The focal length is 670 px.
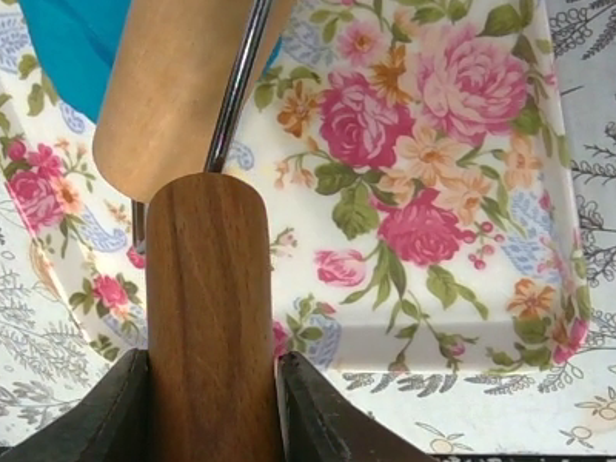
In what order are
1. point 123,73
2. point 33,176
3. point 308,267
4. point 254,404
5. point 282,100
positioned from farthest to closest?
point 33,176 → point 308,267 → point 282,100 → point 123,73 → point 254,404

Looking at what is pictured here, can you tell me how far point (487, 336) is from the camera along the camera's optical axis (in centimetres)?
23.2

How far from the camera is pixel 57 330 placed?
33.4 centimetres

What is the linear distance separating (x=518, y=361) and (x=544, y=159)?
7.2 centimetres

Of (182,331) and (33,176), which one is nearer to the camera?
(182,331)

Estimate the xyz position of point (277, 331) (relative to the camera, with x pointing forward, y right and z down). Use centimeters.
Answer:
(26.8, -1.3, 4.1)

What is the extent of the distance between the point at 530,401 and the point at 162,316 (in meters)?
0.16

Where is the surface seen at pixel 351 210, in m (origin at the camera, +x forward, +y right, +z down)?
(0.229, 0.014, -0.007)

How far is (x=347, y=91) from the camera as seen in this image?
210 millimetres

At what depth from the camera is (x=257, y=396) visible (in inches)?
4.77

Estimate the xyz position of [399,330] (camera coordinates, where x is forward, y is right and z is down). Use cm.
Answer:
(24.6, 3.2, 3.6)

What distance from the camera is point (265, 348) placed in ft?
0.43

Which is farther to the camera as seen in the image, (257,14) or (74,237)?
(74,237)

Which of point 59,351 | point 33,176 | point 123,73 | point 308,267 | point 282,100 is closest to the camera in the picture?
point 123,73

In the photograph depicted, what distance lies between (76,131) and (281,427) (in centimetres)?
18.1

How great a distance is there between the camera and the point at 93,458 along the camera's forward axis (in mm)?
82

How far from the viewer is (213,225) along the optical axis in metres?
0.14

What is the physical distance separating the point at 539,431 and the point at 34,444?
0.663 feet

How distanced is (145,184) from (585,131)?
0.405ft

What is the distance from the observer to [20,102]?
266 millimetres

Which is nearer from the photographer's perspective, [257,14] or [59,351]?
[257,14]

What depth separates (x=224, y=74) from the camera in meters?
0.17

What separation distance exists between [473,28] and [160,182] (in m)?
0.10
